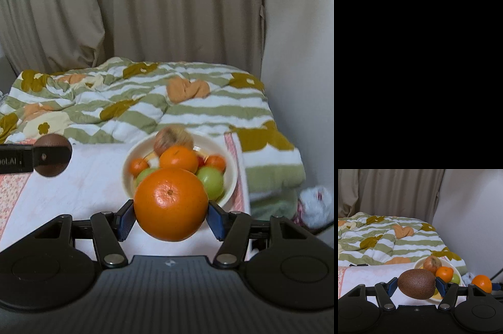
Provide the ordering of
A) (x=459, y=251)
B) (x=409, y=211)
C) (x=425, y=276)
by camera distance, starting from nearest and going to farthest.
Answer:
(x=425, y=276), (x=459, y=251), (x=409, y=211)

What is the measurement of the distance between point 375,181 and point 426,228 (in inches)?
36.38

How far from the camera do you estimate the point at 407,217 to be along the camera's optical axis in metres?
1.395

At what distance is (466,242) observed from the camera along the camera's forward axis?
84.8 cm

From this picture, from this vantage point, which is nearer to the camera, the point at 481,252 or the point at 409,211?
the point at 481,252

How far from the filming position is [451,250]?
3.478 feet

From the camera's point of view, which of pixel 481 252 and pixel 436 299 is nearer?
pixel 436 299

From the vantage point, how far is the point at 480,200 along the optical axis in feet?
2.038

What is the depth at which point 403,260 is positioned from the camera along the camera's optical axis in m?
0.588

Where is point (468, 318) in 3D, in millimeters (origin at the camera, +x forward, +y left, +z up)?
(43, -31, -41)

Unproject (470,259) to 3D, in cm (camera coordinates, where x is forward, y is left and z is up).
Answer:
(81.3, -47.2, -6.8)

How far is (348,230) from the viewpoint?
682mm

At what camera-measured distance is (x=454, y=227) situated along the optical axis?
988mm

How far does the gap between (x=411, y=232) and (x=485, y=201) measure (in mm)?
767

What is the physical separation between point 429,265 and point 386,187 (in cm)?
121.1

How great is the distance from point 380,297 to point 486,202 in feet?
2.943

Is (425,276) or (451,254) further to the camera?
(451,254)

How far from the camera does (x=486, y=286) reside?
0.509ft

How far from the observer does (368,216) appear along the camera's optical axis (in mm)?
1004

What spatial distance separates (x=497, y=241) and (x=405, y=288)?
74.4 centimetres

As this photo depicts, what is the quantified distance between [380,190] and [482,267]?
144.5 centimetres

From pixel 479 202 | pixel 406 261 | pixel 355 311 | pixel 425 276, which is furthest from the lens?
pixel 479 202

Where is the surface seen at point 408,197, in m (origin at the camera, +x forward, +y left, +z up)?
(1.174, 0.162, 0.761)
